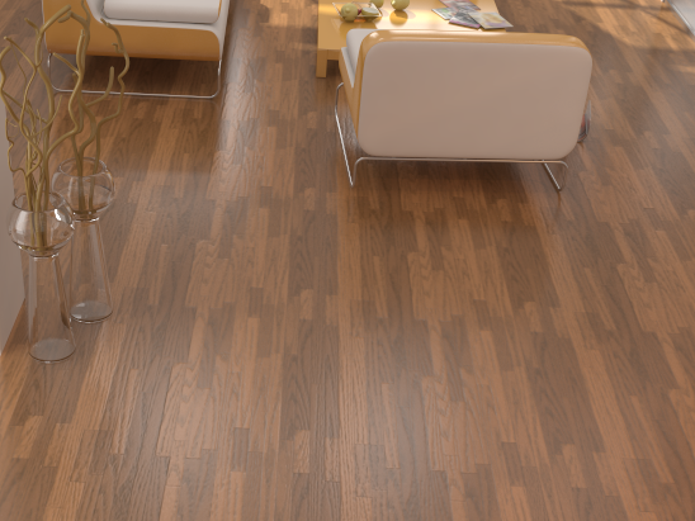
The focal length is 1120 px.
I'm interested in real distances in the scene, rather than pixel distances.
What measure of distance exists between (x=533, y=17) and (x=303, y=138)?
7.64 feet

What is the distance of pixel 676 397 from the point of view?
3636 millimetres

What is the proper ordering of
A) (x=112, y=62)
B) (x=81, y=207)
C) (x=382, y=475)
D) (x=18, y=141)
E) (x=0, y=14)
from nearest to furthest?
(x=382, y=475) → (x=81, y=207) → (x=18, y=141) → (x=112, y=62) → (x=0, y=14)

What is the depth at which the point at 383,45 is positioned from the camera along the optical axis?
14.4 feet

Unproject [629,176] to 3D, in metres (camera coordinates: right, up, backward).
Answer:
(1.24, 0.36, -5.04)

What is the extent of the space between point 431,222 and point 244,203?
76 centimetres

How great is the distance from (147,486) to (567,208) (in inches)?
93.1

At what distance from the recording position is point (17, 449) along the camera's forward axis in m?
3.17

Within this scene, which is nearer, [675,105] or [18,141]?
[18,141]

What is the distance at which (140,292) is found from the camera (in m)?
3.94

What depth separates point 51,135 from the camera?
4989 millimetres

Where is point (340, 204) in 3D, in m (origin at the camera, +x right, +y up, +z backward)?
(-0.03, 0.23, -4.62)

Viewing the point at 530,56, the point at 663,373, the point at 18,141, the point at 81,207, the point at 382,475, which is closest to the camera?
the point at 382,475

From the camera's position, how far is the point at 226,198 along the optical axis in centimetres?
459

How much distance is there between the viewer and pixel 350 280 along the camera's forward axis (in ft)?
13.5

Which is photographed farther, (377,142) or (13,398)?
(377,142)

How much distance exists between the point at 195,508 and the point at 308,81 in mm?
3151

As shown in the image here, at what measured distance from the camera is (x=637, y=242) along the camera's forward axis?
4520mm

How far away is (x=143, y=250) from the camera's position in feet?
13.7

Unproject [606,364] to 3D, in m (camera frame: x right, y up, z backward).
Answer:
(0.86, -0.35, -3.77)

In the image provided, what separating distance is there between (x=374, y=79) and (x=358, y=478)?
185 cm

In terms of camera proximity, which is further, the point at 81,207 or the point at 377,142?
the point at 377,142

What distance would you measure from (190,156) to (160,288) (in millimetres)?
1084
